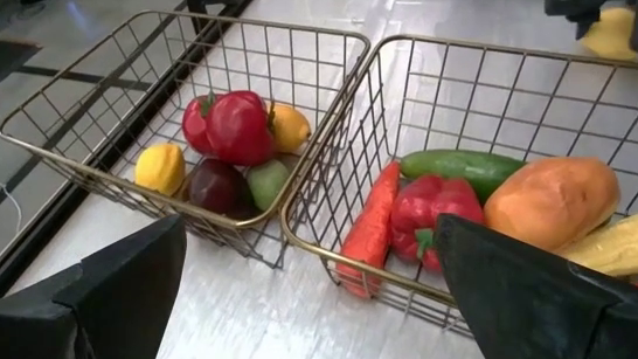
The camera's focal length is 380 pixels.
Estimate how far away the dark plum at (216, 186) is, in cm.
35.1
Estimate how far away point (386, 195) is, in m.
0.337
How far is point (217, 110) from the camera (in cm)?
34.8
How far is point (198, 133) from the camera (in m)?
0.372
